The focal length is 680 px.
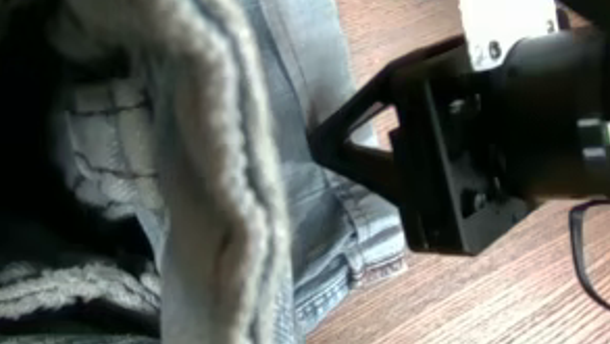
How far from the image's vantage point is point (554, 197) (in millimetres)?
229

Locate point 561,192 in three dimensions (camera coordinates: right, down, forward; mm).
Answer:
(81, 7, 224)

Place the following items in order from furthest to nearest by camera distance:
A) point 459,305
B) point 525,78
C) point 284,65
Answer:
point 459,305 → point 284,65 → point 525,78

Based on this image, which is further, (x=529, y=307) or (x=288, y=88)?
(x=529, y=307)

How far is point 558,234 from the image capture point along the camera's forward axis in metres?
0.401

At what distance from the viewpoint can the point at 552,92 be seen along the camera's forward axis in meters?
0.208

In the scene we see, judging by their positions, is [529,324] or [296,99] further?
[529,324]

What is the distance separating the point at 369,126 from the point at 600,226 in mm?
183

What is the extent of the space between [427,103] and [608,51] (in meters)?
0.051

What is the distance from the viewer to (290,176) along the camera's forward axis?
12.01 inches

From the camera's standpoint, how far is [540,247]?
39.3cm

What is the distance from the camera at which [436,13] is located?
1.197 ft

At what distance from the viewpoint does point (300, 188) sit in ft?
1.004

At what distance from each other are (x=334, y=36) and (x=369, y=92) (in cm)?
6.9

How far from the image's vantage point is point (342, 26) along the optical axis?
1.102 feet

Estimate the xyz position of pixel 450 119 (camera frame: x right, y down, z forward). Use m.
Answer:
(0.045, -0.016, 0.218)

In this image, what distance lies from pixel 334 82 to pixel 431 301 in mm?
124

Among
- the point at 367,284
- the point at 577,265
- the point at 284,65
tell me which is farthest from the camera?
the point at 577,265

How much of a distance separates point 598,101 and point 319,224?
0.138m

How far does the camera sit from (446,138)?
0.216 metres

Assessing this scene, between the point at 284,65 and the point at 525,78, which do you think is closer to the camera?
the point at 525,78

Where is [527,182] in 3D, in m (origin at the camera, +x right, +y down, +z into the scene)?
(0.071, 0.003, 0.226)

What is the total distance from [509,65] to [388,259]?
13.1cm
